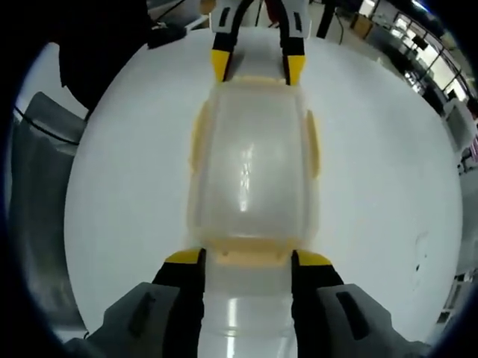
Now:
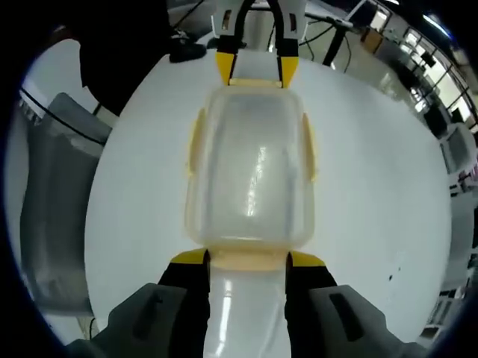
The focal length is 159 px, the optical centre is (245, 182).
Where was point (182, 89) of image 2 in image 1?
[158, 68]
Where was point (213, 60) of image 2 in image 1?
[193, 38]
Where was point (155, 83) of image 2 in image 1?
[131, 69]
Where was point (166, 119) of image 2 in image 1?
[137, 101]
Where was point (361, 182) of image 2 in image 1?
[380, 154]
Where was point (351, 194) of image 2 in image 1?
[371, 169]
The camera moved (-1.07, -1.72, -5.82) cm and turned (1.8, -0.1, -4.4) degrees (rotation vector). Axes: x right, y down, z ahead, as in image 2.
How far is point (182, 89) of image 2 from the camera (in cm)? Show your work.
Match in image 1: (158, 68)
Lens distortion: too large to triangulate
Depth by eye: about 25.0 cm
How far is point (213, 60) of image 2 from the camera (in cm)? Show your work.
Match in image 1: (193, 38)
Lens distortion: too large to triangulate
Depth by eye: about 28.2 cm
